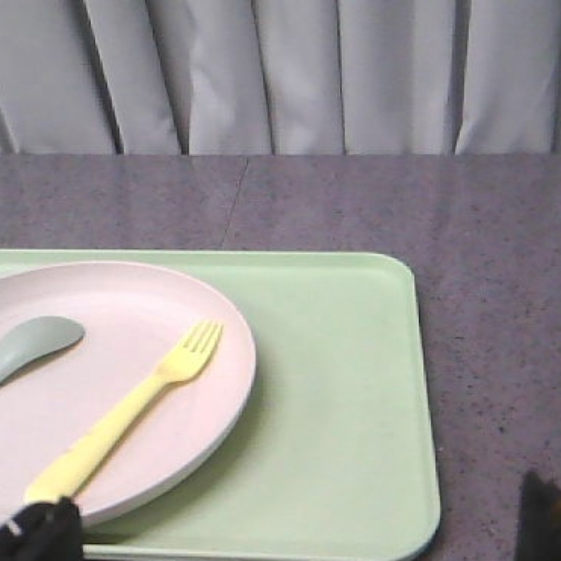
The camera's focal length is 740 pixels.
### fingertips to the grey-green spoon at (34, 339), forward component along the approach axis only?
About 33.4 centimeters, forward only.

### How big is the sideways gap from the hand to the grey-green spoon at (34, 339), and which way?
Just about 15.7 centimeters left.

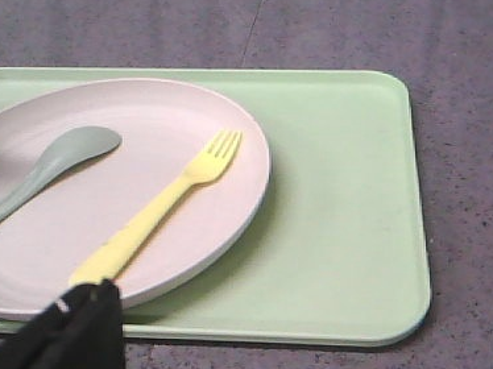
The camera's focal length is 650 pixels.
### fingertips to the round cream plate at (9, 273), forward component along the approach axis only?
About 24.0 centimeters, forward only.

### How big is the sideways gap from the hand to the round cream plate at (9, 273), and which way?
Just about 17.4 centimeters left.

